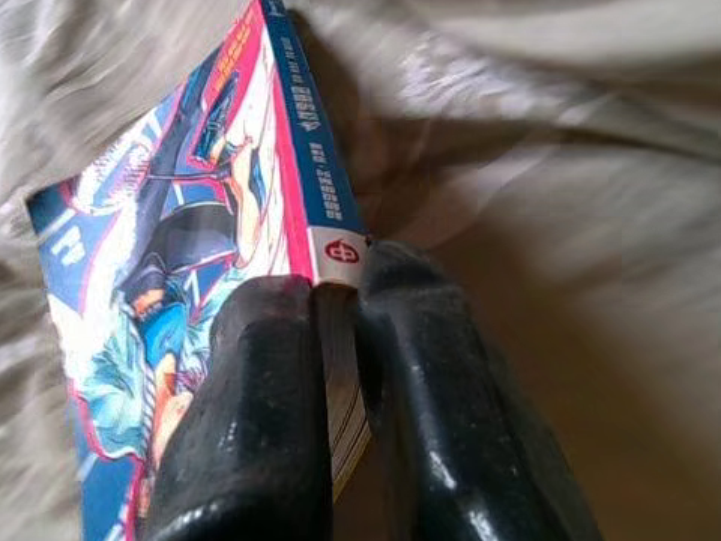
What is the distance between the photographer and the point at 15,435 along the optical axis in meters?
0.23

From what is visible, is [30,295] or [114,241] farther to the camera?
[30,295]

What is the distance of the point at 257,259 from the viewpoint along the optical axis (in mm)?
142

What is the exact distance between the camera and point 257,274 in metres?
0.14

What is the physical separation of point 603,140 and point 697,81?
39 mm

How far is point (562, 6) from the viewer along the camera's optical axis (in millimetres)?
128

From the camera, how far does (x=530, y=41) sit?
0.464ft

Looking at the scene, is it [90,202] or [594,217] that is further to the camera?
[90,202]

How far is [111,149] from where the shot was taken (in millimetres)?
256

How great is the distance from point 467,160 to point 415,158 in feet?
0.05

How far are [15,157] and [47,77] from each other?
0.166 ft

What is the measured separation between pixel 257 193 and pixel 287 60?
0.06m

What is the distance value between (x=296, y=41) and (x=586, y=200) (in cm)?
10.7

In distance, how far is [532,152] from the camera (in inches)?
6.61

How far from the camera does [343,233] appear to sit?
114mm

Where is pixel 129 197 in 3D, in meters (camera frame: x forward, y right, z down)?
(0.223, -0.088, -0.028)

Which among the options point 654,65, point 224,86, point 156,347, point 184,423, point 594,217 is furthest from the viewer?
point 224,86

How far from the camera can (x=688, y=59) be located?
4.43 inches

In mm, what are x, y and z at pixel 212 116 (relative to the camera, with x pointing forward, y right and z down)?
(199, -50, -51)

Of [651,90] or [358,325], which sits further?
[651,90]

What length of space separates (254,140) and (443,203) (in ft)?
0.19

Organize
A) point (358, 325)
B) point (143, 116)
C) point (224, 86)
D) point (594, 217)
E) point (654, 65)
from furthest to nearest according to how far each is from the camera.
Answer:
1. point (143, 116)
2. point (224, 86)
3. point (594, 217)
4. point (654, 65)
5. point (358, 325)

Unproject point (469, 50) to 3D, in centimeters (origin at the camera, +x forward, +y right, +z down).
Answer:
(16.5, 2.9, -6.0)
